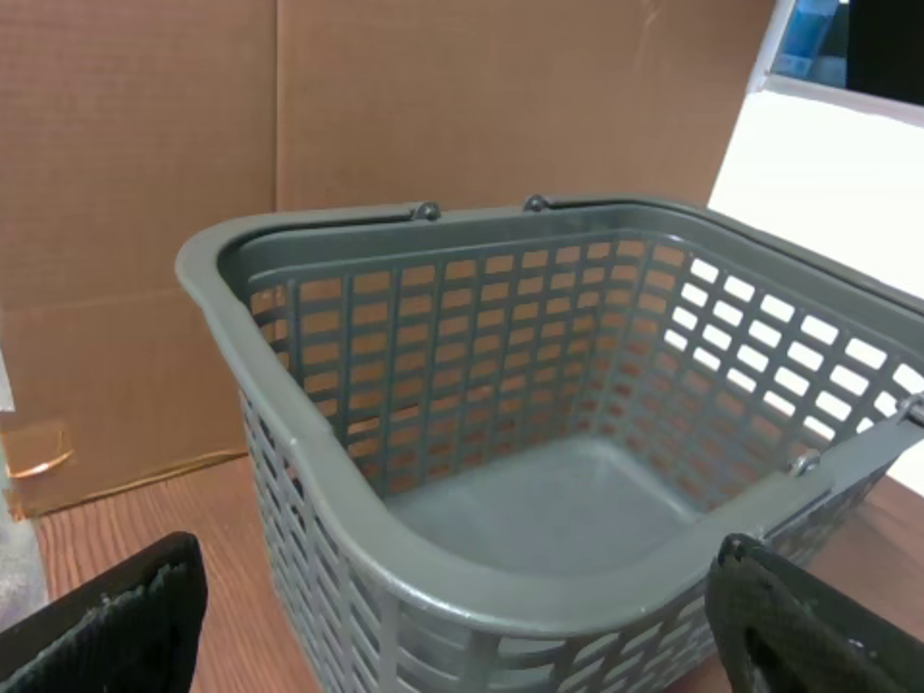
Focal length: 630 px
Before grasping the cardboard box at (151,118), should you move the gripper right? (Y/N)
N.
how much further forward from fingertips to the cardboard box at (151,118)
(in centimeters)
35.6cm.
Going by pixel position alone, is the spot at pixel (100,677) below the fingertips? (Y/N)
Y.
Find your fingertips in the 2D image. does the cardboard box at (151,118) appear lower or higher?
Higher.
